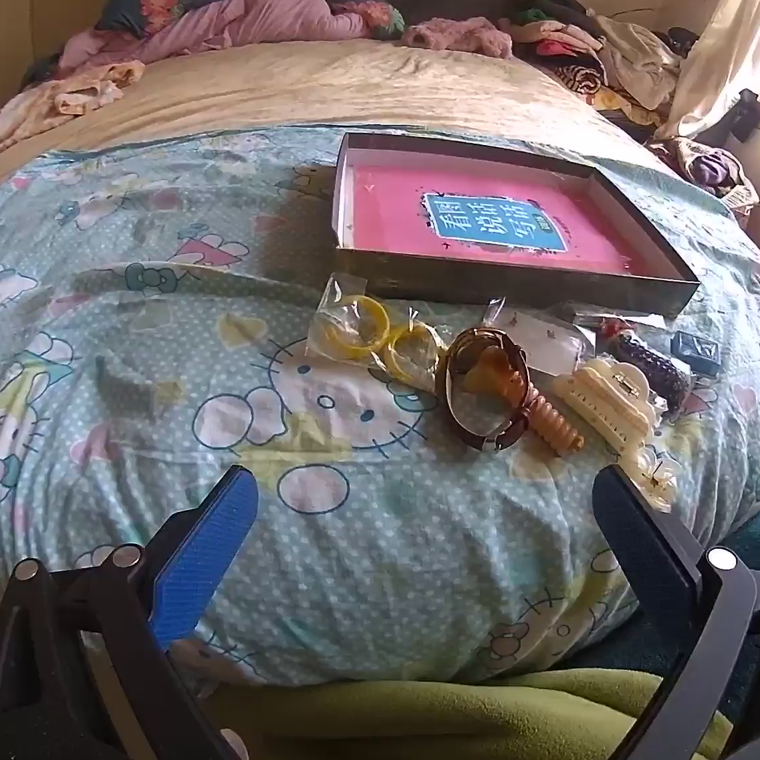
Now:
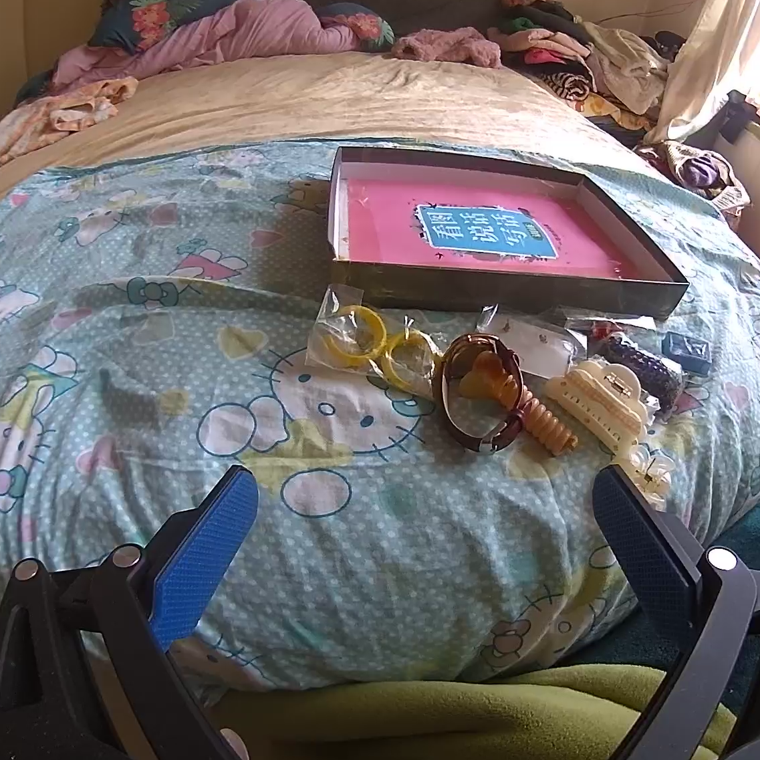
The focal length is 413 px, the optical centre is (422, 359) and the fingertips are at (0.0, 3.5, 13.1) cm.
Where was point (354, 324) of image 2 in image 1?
[356, 315]
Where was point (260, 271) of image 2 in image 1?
[261, 258]
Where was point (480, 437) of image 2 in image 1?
[483, 435]
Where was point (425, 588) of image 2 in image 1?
[423, 589]
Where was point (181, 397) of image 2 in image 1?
[177, 386]
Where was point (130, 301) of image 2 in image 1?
[128, 287]
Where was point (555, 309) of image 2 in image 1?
[564, 304]
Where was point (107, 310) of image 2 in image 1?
[104, 296]
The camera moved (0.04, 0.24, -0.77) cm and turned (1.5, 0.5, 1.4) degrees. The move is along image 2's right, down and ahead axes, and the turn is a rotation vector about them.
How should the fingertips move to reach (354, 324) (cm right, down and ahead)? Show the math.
Match in image 1: (356, 315)
Lens distortion: small
With the camera's turn undone = (356, 315) rotated by (-1.5, -0.5, -1.4) degrees = (352, 328)
Disparity in y = 328 - 324 = 4 px, too small to triangulate
Depth by eye ≈ 24.1 cm
Right of the camera = (x - centre x) × depth / focal length = (354 - 422) × 24.1 / 413 = -4.0 cm
Down from the camera = (y - centre y) × depth / focal length = (324 - 359) × 24.1 / 413 = -2.0 cm
Offset = (right, down, depth) - fingertips = (-4.0, -2.0, 24.1) - (0.0, 3.5, 13.1) = (-4.0, -5.5, 11.0) cm
Is that point where the fingertips would close? no
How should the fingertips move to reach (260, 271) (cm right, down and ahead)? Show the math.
Match in image 1: (261, 258)
Lens distortion: small
With the camera's turn undone = (261, 258) rotated by (-1.5, -0.5, -1.4) degrees = (256, 273)
Disparity in x = 256 - 260 = -4 px, too small to triangulate
Depth by eye ≈ 29.2 cm
Right of the camera ≈ -12.3 cm
Down from the camera ≈ -6.6 cm
Offset = (right, down, depth) - fingertips = (-12.3, -6.6, 29.2) - (0.0, 3.5, 13.1) = (-12.3, -10.1, 16.1) cm
Is that point where the fingertips would close? no
